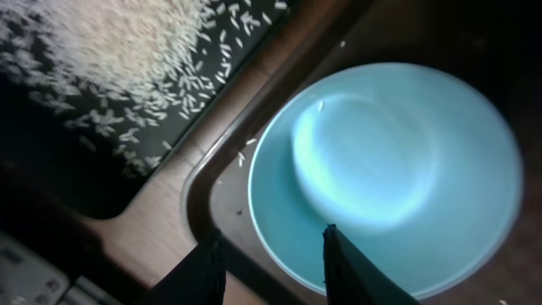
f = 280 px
Say the depth of pixel <286, 65>. Report lengths in centimeters. Roughly is fine. Leave out the unit.
=> 16
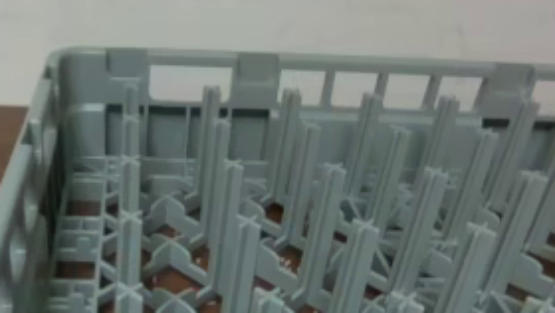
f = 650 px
Say the depth of pixel <518, 111>. Report lengths in centimeters. Roughly is fine. Leave out the unit.
=> 49
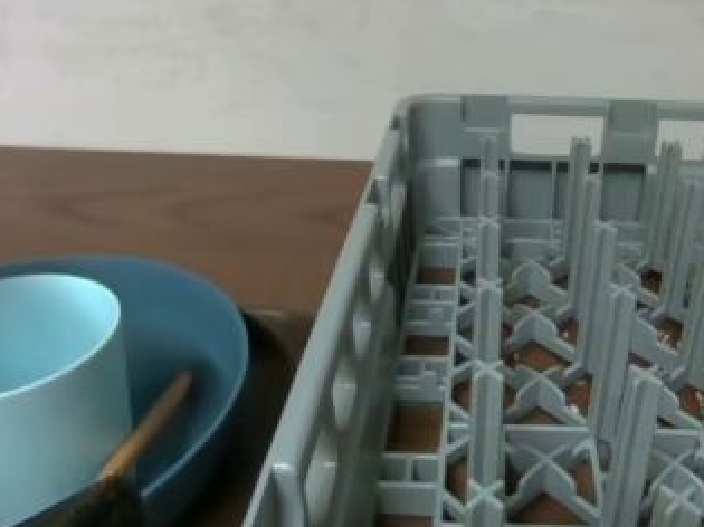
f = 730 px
Say the depth of pixel <559, 447>. Report lengths in centimeters. Roughly is fine. Leave out the unit.
=> 31
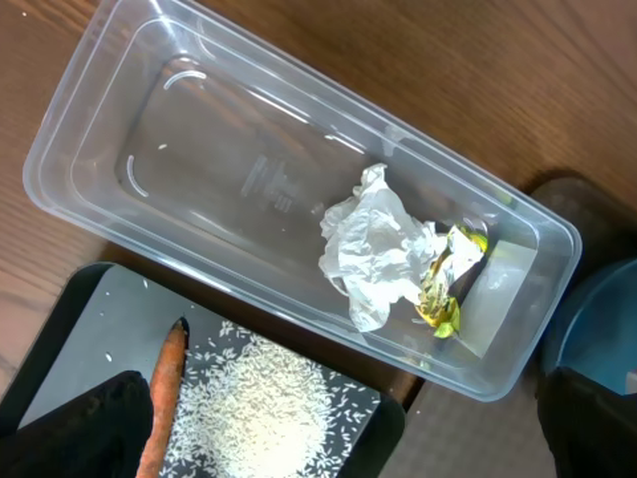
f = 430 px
Say the depth of pixel <299, 225>. Report lengths in centimeters. Roughly is fine. Leave out the unit.
=> 35
